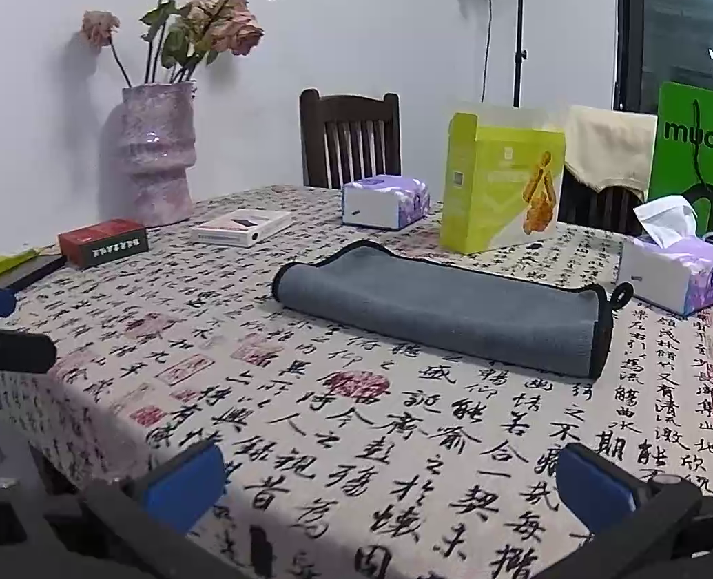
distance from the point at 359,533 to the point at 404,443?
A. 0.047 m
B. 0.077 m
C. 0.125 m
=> B
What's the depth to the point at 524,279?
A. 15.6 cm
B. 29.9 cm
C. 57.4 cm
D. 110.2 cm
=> C
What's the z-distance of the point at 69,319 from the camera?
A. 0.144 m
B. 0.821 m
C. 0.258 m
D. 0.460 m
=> D
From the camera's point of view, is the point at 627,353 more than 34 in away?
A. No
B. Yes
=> A
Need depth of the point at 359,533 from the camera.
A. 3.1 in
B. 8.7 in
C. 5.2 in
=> B
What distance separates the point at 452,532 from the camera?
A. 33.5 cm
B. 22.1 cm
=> B
